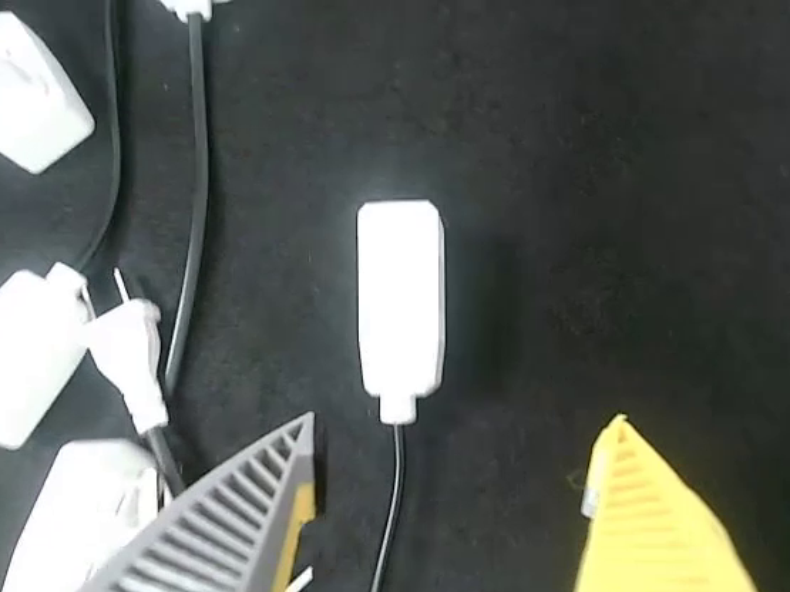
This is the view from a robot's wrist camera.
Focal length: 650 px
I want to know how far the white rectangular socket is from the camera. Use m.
About 0.167m.
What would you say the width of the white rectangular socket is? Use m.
Roughly 0.022m.
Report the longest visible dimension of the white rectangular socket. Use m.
Best guess, 0.058m.
